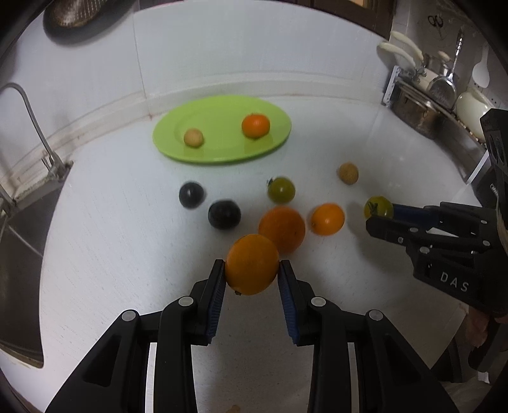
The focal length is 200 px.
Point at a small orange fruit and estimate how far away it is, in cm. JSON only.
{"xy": [251, 268], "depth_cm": 10.0}
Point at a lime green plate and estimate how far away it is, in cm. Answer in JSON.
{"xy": [217, 116], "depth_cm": 30.9}
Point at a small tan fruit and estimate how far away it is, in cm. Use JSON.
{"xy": [348, 171], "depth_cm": 21.5}
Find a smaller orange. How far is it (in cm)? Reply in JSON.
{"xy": [256, 124], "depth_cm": 24.4}
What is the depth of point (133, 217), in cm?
18.9
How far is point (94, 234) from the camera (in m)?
0.172
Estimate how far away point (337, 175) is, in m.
0.237
